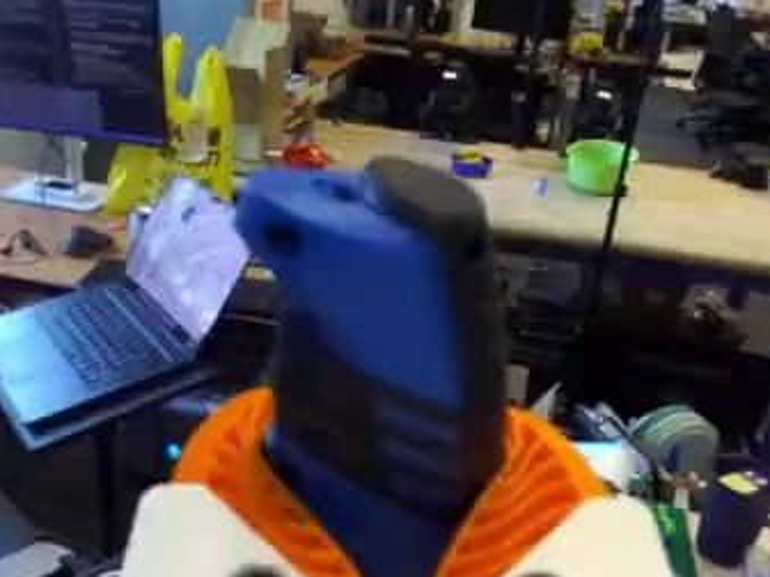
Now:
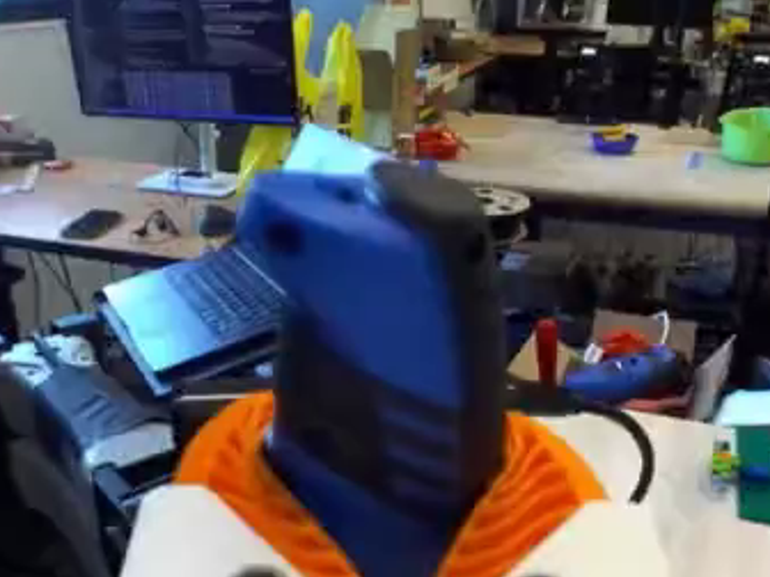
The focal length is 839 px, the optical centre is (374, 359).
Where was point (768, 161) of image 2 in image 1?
[606, 192]
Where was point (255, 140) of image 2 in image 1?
[123, 157]
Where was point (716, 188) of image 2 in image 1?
[559, 217]
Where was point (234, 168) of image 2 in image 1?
[103, 179]
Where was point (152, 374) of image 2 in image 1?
[24, 426]
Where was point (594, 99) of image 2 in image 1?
[455, 116]
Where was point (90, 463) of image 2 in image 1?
out of view
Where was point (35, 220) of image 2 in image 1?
out of view
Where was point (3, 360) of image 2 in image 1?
out of view
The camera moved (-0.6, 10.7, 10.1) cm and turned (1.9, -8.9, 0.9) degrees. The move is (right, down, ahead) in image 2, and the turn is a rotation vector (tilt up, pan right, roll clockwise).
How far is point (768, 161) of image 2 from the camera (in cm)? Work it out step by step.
Same point in image 1: (606, 192)
Lens distortion: small
With the camera's turn undone = (606, 192) rotated by (-1.9, 8.9, -0.9) degrees = (749, 207)
Disparity in y = 207 - 161 = 46 px
Pixels from centre = 207 - 359 = -152 px
Depth = (focal length * move down - pixels from centre * move ahead) / disparity = (839 * 10.7 - (-152) * 10.1) / 46 = (8977.3 - (-1535.2)) / 46 = 10512.5 / 46 = 228.5 cm
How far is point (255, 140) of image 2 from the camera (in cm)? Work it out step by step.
Same point in image 1: (123, 157)
Lens distortion: small
With the camera's turn undone = (123, 157) rotated by (-1.9, 8.9, -0.9) degrees = (258, 195)
Disparity in y = 195 - 140 = 55 px
Pixels from centre = 195 - 359 = -164 px
Depth = (focal length * move down - pixels from centre * move ahead) / disparity = (839 * 10.7 - (-164) * 10.1) / 55 = (8977.3 - (-1656.4)) / 55 = 10633.7 / 55 = 193.3 cm
